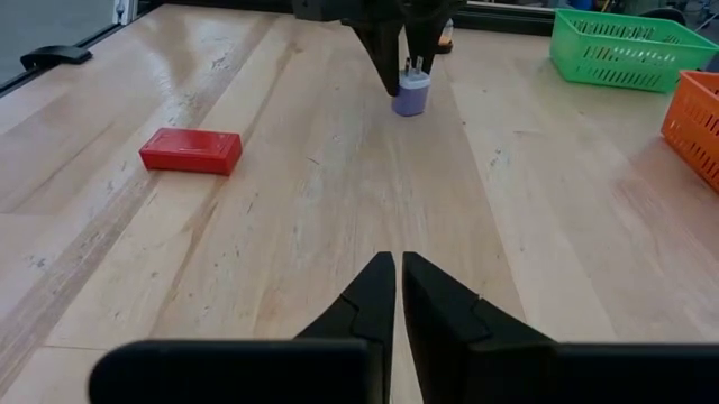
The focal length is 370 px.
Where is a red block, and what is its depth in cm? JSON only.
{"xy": [181, 149], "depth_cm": 25.9}
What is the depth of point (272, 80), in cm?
39.2
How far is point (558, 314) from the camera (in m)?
0.198
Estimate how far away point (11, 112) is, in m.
0.310
